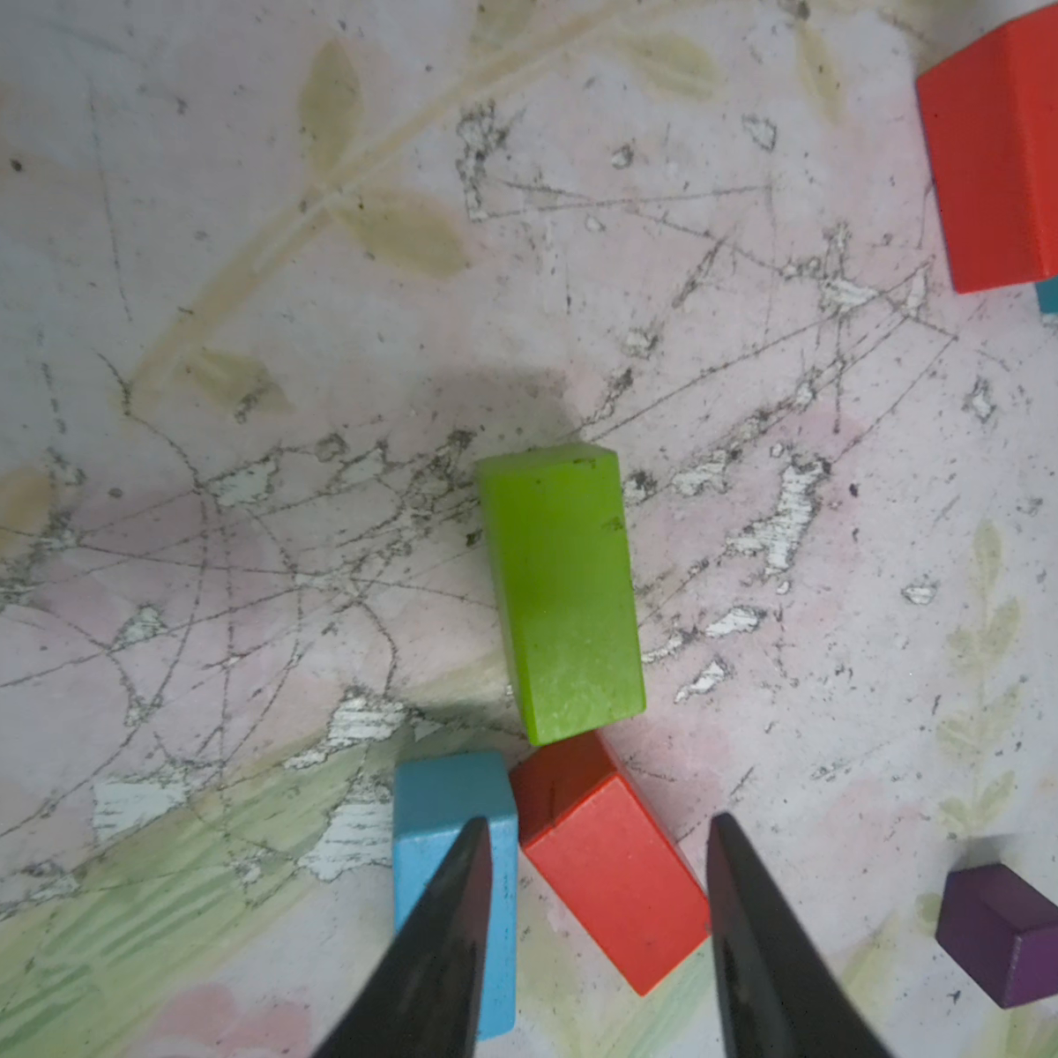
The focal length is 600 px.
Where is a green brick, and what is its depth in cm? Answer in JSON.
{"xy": [563, 596], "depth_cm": 13.4}
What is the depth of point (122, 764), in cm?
13.8
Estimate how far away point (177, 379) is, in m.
0.129
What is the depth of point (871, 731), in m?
0.209
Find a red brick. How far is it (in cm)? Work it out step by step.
Position in the image: (614, 877)
Edges: (557, 895), (660, 826)
Span in the image = √((660 - 557)² + (895 - 826)²) = 124 px
Physical span ≈ 3.0 cm
Depth = focal length · physical span / span in the image = 600 · 3.0 / 124 = 14.5 cm
